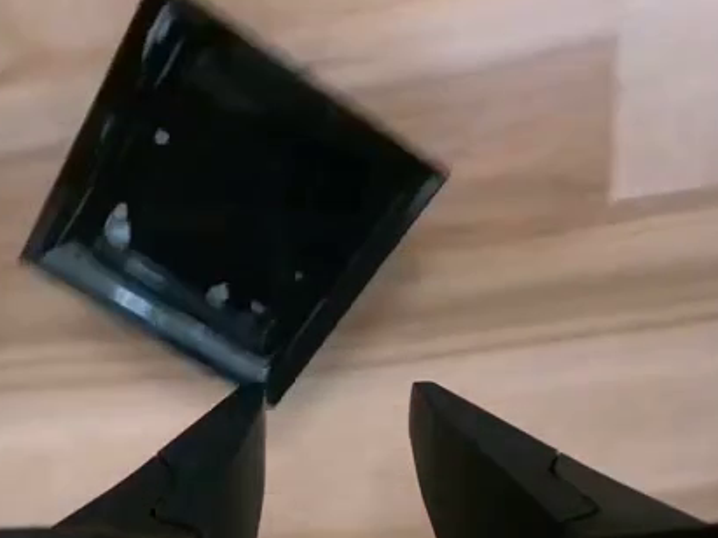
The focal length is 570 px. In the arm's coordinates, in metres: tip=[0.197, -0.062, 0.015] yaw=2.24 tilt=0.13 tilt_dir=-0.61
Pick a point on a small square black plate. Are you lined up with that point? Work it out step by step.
Small square black plate: pixel (236, 203)
Where the gripper would land: (349, 336)
Offset right in the image ≈ -0.026 m
Offset up in the image ≈ 0.033 m
Image right, in the arm's axes = (cos(yaw), sin(yaw)) = (cos(2.24), sin(2.24)) = (-0.620, 0.784)
Image up, in the arm's axes = (-sin(yaw), cos(yaw)) = (-0.784, -0.620)
Move = offset right * image right + offset up * image up = -0.026 * (-0.620, 0.784) + 0.033 * (-0.784, -0.620) = (-0.010, -0.041) m
New position = tip + move = (0.197, -0.062) + (-0.010, -0.041) = (0.187, -0.103) m
Length of the move = sqrt((-0.010)^2 + (-0.041)^2) = 0.042 m
Lined up (within 0.02 m)? 0.042 >= 0.02, so no
